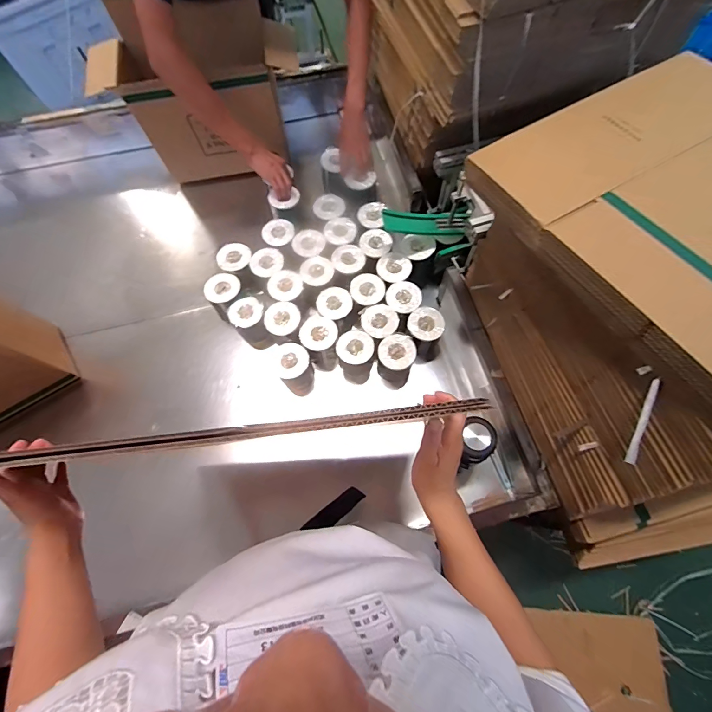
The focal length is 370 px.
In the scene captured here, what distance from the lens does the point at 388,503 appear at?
105.6 cm

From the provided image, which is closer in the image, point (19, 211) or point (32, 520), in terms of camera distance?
point (32, 520)

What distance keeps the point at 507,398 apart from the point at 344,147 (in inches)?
32.75

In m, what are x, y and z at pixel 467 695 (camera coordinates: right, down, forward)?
(0.072, 0.219, 0.237)

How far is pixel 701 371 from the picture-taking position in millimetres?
451

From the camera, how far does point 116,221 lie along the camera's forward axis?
116.7 cm

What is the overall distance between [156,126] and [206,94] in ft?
0.642

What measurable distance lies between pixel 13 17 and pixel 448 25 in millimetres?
2327

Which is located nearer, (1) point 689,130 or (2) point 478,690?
(2) point 478,690

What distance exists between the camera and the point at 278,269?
39.82 inches

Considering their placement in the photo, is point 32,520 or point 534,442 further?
point 534,442

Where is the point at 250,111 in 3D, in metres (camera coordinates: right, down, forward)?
(-0.298, -0.693, 1.042)

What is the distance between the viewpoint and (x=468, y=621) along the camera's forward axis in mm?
305

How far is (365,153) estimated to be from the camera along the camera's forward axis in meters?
1.067

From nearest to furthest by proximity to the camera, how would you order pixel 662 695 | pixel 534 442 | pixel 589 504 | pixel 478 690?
pixel 478 690, pixel 589 504, pixel 534 442, pixel 662 695

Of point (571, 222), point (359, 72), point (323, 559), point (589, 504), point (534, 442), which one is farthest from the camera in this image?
point (359, 72)

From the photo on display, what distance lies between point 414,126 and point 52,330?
1124mm

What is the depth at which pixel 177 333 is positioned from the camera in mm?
1077

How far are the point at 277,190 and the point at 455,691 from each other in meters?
1.136

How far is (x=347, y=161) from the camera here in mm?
1087

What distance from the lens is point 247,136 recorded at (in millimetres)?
1098

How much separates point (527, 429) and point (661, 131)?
57.1 cm

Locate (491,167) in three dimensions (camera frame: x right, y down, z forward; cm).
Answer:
(22.0, -30.5, 59.7)
